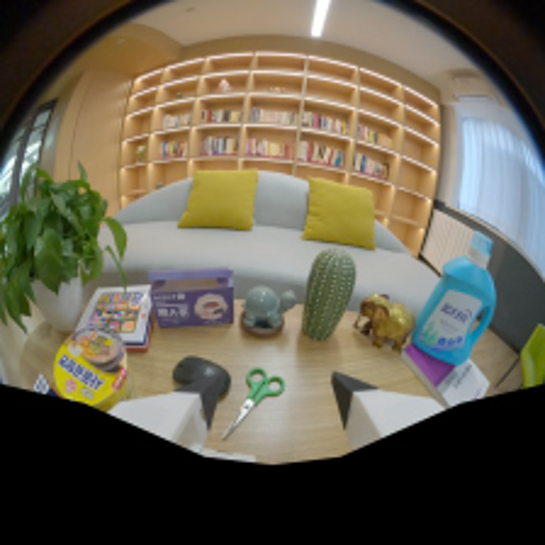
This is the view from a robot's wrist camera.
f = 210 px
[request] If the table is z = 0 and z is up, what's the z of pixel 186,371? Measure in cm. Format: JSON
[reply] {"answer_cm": 2.9}
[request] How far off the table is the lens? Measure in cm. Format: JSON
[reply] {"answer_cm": 30.9}
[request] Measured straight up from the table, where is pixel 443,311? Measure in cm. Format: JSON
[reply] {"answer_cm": 12.4}
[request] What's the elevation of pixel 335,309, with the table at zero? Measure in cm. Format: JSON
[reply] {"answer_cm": 8.9}
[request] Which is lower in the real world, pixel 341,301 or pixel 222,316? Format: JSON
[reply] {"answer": "pixel 222,316"}
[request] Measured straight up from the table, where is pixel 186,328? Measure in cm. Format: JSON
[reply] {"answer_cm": 0.0}
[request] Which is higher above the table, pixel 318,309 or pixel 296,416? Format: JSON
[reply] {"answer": "pixel 318,309"}
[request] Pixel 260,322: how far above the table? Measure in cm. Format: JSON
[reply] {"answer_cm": 3.3}
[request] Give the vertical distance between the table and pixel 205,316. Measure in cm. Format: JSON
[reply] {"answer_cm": 2.5}
